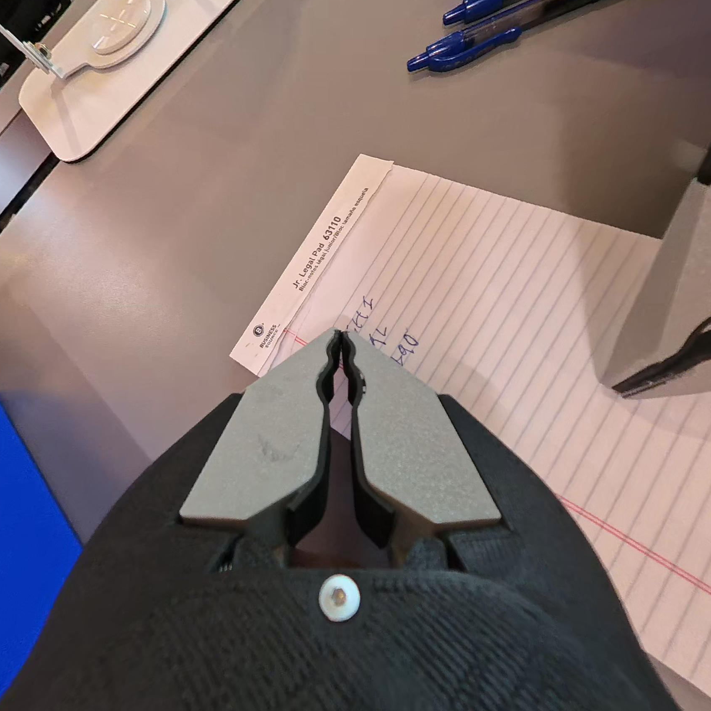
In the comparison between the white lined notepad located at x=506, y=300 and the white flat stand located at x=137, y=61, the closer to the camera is the white lined notepad.
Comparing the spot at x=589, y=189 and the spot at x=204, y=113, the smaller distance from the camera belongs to the spot at x=589, y=189.
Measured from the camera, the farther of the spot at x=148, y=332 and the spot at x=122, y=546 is the spot at x=148, y=332.
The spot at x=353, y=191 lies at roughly 182 millimetres from the camera.
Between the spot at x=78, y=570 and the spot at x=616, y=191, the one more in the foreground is the spot at x=78, y=570.
